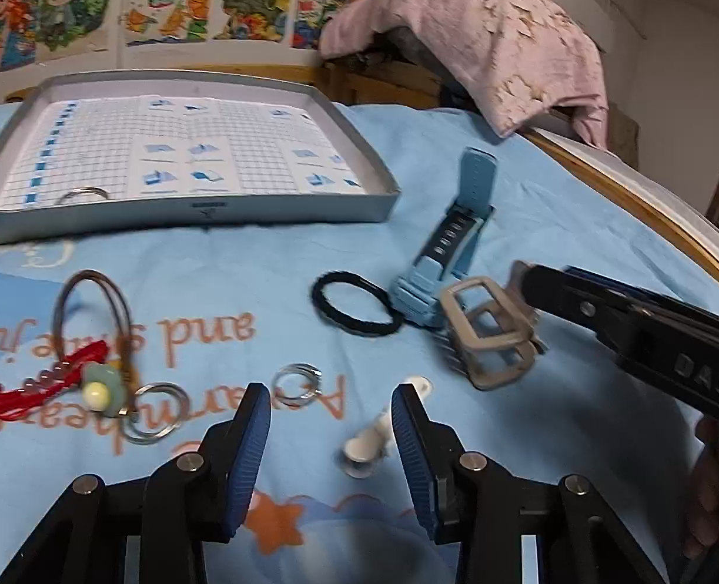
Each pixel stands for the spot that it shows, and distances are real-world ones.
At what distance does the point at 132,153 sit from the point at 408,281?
0.845ft

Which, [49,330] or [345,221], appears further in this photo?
[345,221]

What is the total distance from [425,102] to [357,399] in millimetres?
824

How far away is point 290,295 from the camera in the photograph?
0.202 meters

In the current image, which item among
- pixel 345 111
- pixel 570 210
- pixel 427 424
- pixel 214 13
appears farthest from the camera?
pixel 214 13

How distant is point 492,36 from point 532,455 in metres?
0.664

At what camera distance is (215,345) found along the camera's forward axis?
0.160 metres

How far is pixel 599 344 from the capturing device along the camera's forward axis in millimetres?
180

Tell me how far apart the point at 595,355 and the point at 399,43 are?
2.860ft

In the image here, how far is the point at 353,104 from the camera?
3.612ft

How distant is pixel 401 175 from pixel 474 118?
0.299 m

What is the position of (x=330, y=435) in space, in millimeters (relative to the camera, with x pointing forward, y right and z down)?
(137, -11, 58)

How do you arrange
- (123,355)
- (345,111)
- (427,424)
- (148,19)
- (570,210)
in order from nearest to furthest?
(427,424) → (123,355) → (570,210) → (345,111) → (148,19)

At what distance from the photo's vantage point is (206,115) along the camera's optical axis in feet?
1.108

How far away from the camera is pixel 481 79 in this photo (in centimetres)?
51.8

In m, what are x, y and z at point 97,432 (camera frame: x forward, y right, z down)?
(0.106, -0.102, 0.055)

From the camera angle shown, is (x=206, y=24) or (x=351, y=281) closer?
(x=351, y=281)

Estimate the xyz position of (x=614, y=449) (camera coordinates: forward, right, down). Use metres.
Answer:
(0.132, 0.127, 0.075)

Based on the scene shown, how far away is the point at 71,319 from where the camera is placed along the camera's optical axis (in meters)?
0.142

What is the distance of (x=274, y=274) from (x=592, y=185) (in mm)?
526

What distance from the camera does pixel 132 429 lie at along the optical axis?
11.5 cm

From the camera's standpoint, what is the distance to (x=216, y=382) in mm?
146
